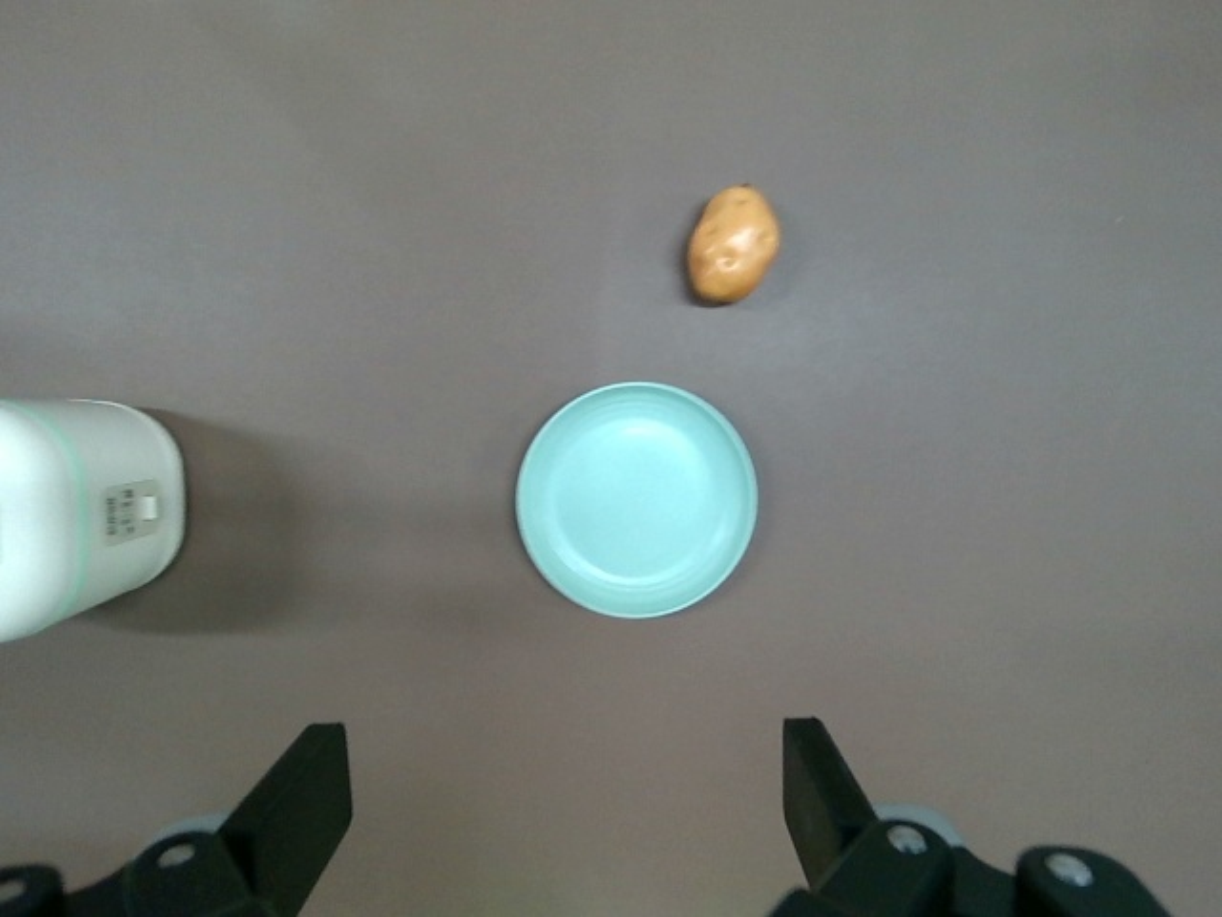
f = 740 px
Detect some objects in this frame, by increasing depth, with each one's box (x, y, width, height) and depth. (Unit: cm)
brown potato: [687, 183, 94, 121], 56.8 cm
turquoise plate: [516, 382, 242, 237], 63.1 cm

